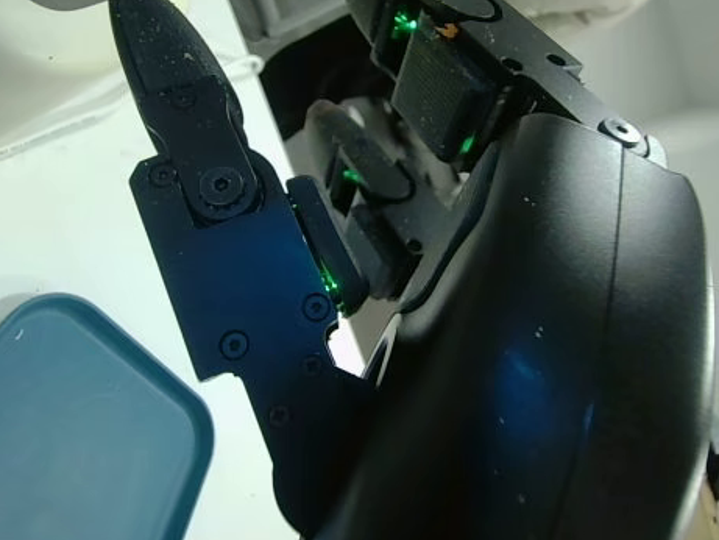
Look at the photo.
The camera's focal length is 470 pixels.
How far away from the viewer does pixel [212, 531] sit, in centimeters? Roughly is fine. 35
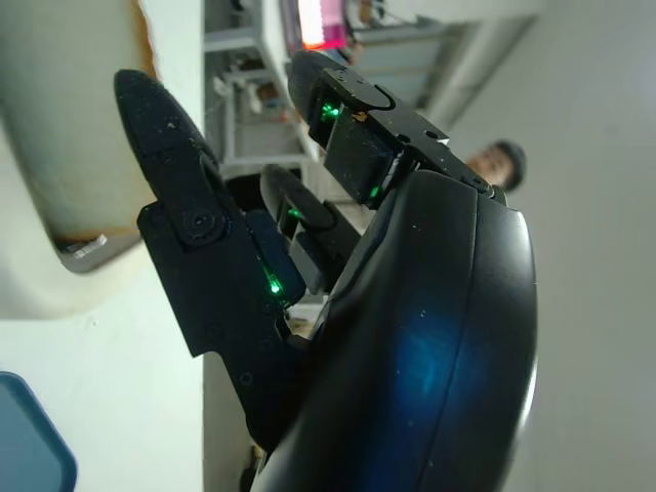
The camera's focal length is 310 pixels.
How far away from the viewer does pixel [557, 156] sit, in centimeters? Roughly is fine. 253
